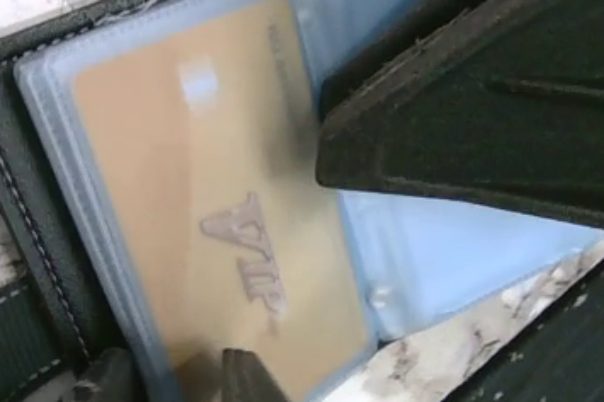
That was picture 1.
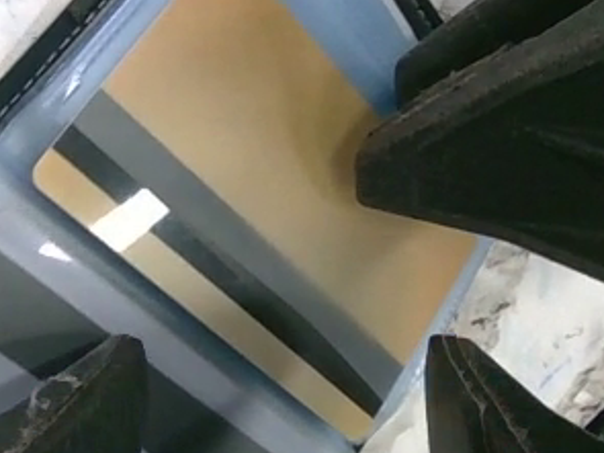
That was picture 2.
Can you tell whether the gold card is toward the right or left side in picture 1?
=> Left
